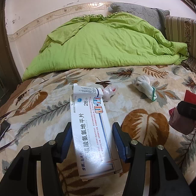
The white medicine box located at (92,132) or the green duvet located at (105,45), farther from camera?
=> green duvet
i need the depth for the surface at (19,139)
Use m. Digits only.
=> 0.159
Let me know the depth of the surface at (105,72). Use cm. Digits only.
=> 44.0
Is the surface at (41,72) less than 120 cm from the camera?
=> Yep
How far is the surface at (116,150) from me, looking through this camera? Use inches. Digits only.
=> 3.8
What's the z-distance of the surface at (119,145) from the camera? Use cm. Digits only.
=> 8.5
